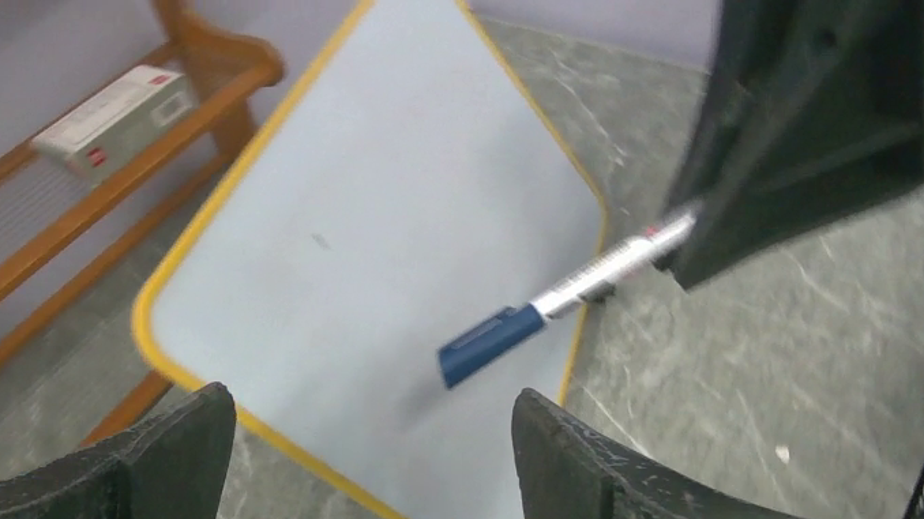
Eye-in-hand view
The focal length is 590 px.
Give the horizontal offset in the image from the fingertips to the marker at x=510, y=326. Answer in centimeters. Around 4.6 centimetres right.
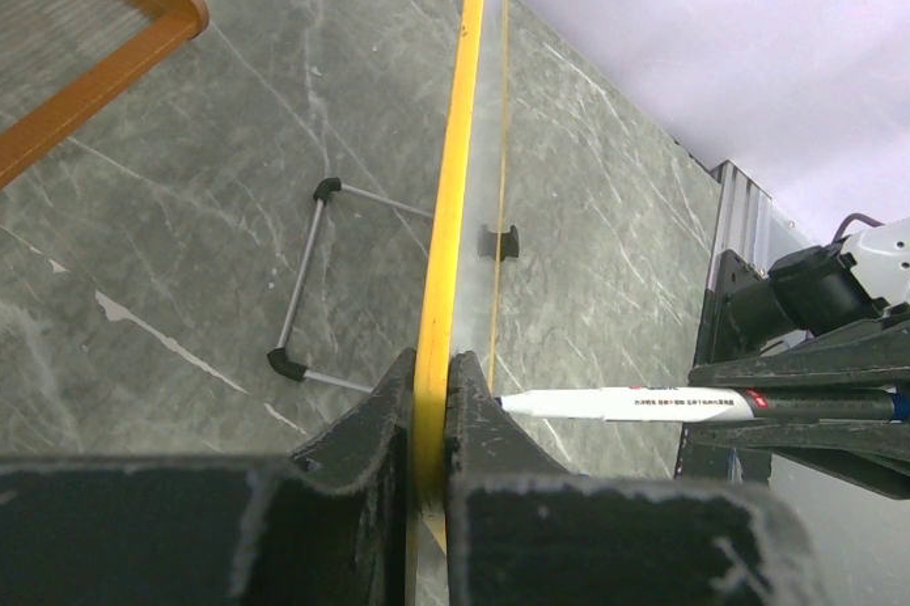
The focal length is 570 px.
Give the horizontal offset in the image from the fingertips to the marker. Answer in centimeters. Around 4.5 centimetres right.
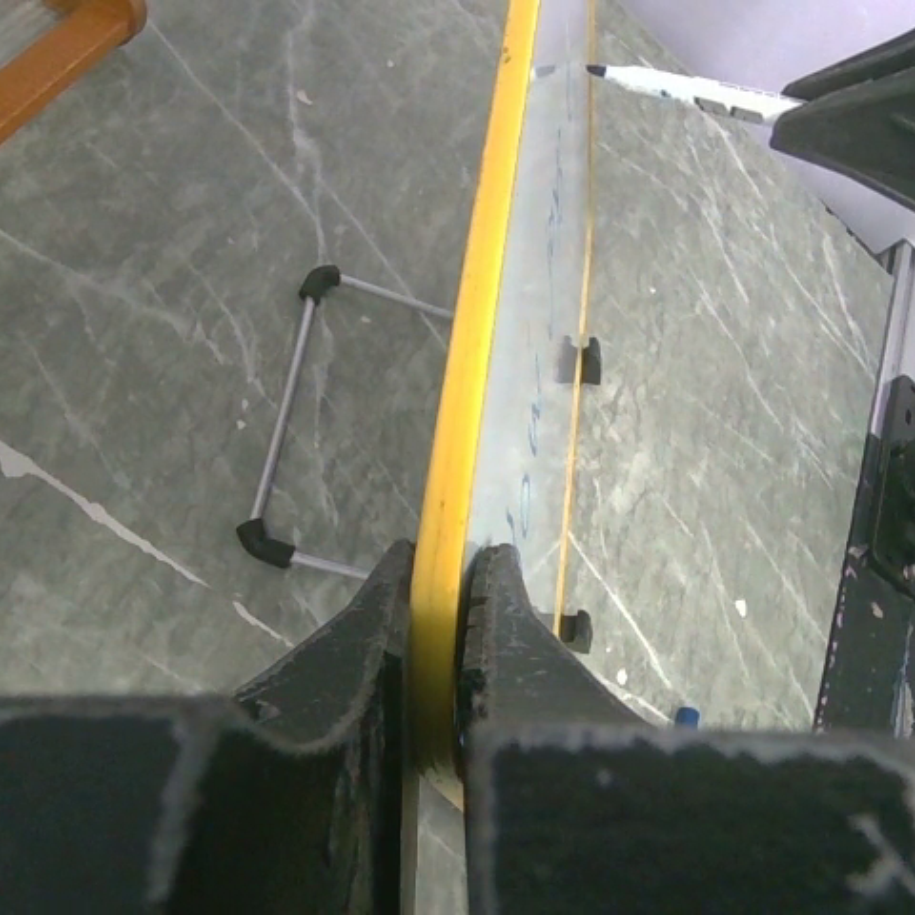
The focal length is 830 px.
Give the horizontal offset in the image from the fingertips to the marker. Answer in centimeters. Around 8.8 centimetres right.
